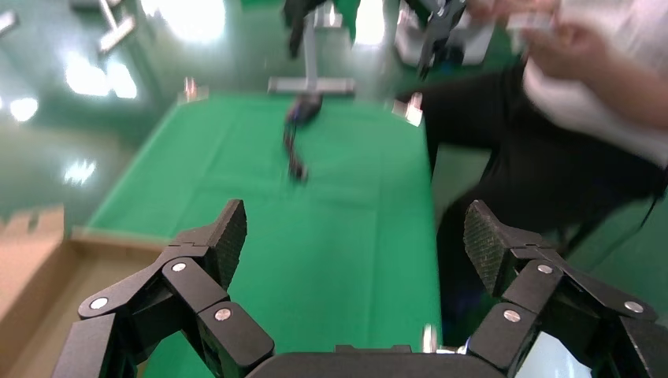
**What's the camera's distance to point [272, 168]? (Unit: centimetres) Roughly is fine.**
Approx. 69 cm

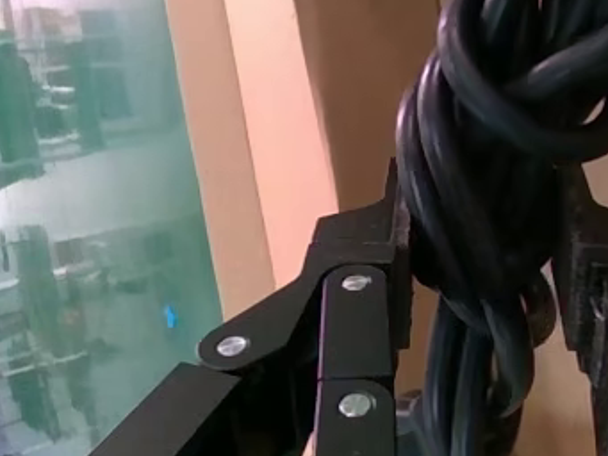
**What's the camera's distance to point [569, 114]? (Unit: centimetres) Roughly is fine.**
Approx. 13 cm

